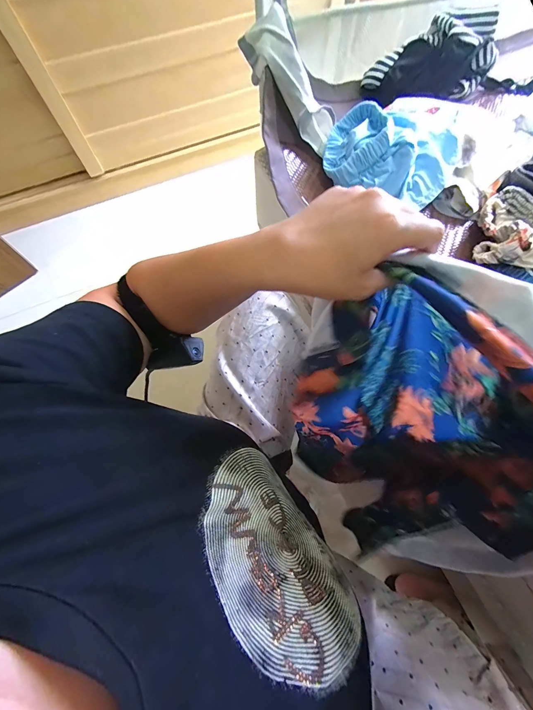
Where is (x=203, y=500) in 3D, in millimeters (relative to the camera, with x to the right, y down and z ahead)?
(-43, 102, 195)

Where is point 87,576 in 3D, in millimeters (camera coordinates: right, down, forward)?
(-84, 106, 134)

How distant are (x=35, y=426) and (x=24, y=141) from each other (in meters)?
1.26

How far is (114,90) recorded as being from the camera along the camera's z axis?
3.176 ft

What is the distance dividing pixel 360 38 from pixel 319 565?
93.4 centimetres

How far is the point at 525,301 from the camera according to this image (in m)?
0.18

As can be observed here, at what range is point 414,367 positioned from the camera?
0.31 metres

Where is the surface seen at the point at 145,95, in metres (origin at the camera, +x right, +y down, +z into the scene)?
(-0.387, -0.833, 1.008)

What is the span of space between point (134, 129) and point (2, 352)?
1191 mm

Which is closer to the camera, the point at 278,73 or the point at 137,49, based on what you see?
the point at 278,73

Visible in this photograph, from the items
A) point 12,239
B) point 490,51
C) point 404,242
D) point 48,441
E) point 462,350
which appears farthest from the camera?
point 12,239

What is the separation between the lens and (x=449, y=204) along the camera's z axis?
54.5cm

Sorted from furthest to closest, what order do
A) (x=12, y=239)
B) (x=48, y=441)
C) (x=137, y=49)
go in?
(x=12, y=239) > (x=137, y=49) > (x=48, y=441)

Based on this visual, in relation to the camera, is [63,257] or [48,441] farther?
[63,257]

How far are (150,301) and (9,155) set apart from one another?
1140 millimetres

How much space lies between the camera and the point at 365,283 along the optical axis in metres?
0.21

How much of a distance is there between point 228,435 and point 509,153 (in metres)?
0.72

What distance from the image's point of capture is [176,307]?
0.953 ft

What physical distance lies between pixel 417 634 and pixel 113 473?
1.504ft

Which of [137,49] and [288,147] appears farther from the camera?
[137,49]

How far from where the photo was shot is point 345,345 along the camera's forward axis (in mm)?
288

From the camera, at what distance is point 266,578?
19.8 centimetres

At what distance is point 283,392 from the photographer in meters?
0.52
